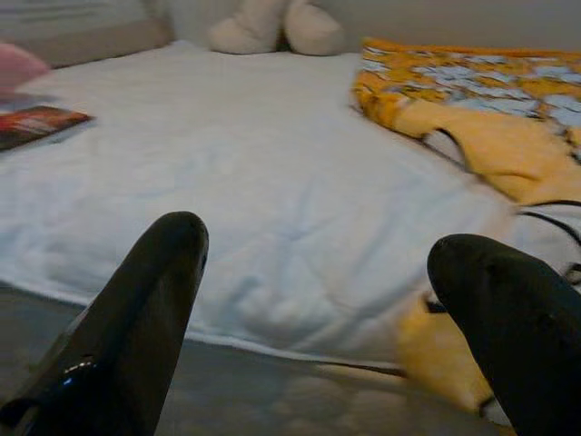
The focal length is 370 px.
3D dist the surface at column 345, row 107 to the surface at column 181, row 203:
40.8 cm
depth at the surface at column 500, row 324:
7.5 cm
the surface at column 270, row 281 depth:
33.5 cm
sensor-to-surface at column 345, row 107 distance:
68.7 cm
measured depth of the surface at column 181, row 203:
40.4 cm
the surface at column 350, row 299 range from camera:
31.9 cm
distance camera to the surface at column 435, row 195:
40.6 cm
